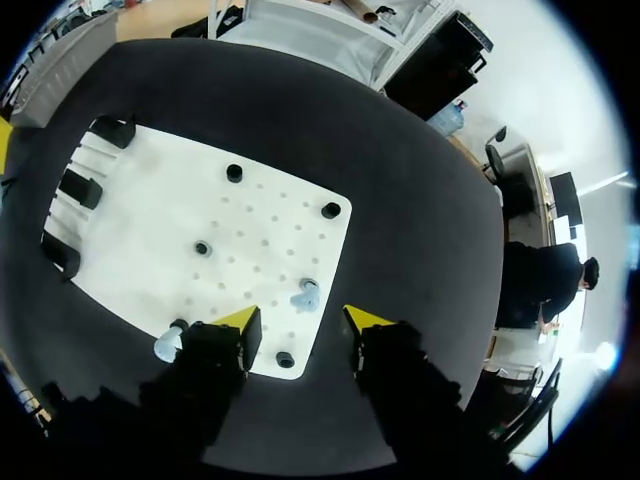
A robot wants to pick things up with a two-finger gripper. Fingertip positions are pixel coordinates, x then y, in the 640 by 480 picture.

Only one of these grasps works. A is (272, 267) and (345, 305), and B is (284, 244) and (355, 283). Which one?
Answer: A

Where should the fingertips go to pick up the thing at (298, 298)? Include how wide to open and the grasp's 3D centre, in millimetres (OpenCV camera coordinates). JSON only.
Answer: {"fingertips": [[306, 326], [310, 263]], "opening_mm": 48, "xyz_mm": [1, 46, 154]}

